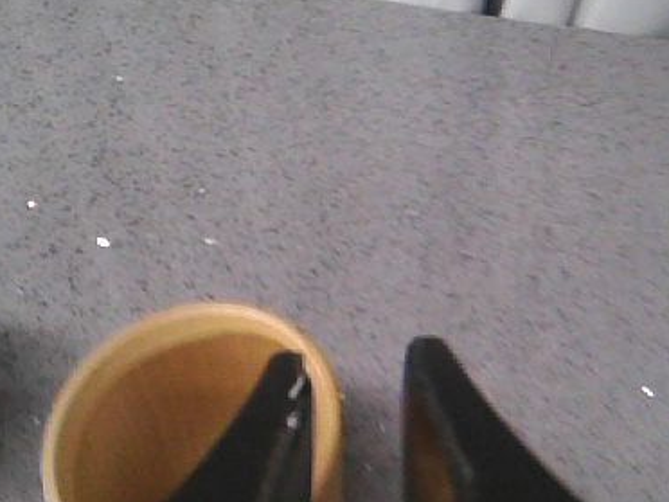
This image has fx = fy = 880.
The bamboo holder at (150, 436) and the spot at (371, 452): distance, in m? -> 0.121
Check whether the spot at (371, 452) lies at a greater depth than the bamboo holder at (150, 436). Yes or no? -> yes
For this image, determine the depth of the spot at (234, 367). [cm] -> 28.8
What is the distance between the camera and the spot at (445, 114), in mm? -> 486
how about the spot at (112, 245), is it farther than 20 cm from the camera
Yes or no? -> yes
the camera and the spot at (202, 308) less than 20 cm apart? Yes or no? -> no
